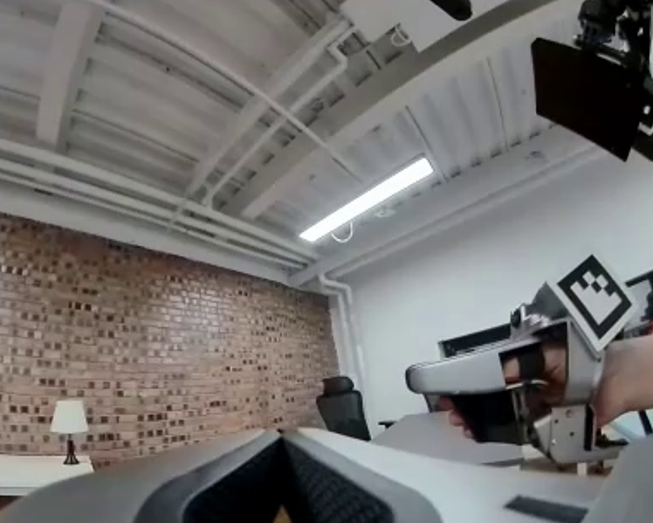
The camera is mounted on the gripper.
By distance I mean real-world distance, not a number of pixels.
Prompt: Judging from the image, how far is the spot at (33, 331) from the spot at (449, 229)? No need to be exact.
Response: About 3.9m

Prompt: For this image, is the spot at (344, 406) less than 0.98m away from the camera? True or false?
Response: False

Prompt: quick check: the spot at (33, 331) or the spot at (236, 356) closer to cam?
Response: The spot at (33, 331)

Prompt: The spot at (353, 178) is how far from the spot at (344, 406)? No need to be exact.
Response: About 2.2m

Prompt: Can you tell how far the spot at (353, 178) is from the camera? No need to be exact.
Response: About 2.5m

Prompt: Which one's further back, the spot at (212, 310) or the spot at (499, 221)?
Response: The spot at (499, 221)

